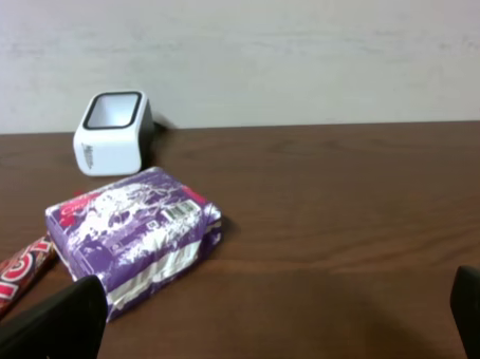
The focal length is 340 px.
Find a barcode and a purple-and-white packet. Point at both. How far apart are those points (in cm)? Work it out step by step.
Barcode: at (184, 207), depth ≈ 31.1 cm
Purple-and-white packet: at (132, 231), depth ≈ 28.1 cm
Gap across the image ≈ 3.9 cm
Depth gap = 31.1 - 28.1 = 3.0 cm
Distance = √(gap across the image² + depth gap²) = √(3.9² + 3.0²) = 4.9 cm
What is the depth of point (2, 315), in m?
0.28
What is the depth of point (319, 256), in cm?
33.3
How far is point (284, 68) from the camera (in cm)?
56.1
